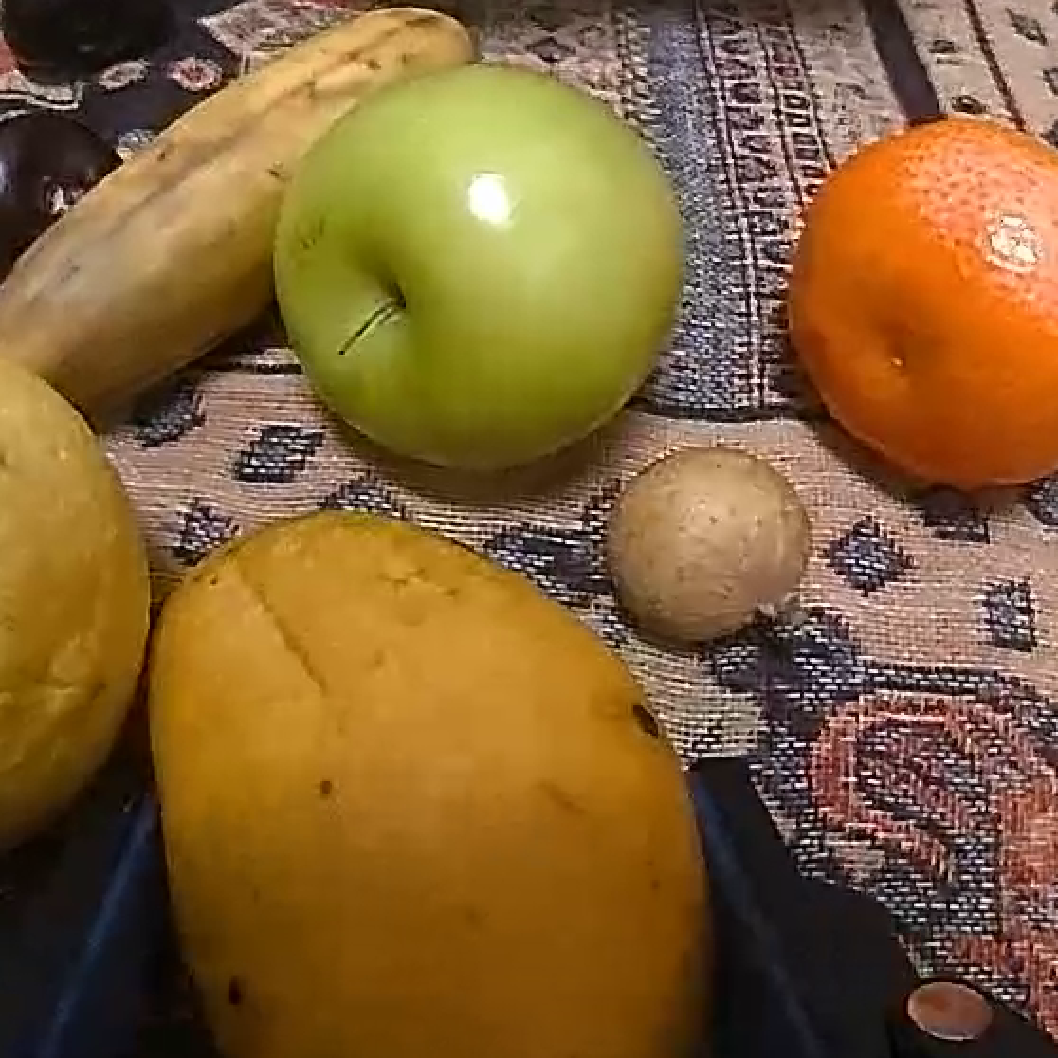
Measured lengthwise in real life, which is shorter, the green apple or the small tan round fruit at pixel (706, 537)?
the small tan round fruit
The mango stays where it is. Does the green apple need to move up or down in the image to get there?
down
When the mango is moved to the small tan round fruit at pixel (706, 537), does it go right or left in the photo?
right
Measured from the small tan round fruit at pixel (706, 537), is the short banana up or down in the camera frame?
up
